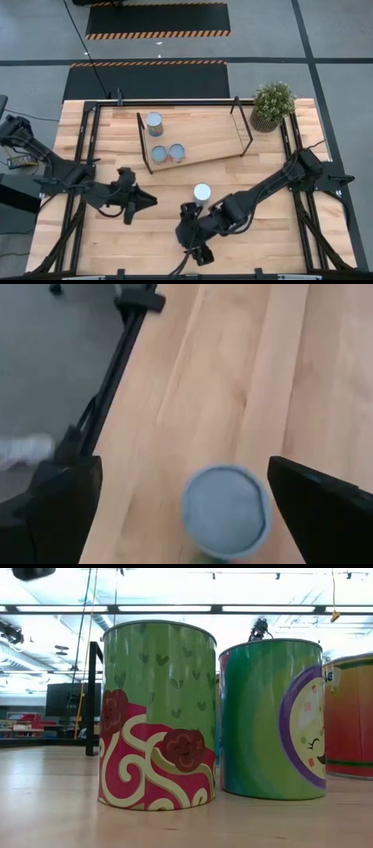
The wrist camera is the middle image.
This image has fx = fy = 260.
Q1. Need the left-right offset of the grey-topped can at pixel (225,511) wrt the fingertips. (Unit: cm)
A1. right: 3.2 cm

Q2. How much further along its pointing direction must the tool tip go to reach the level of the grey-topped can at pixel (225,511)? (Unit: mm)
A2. 54 mm

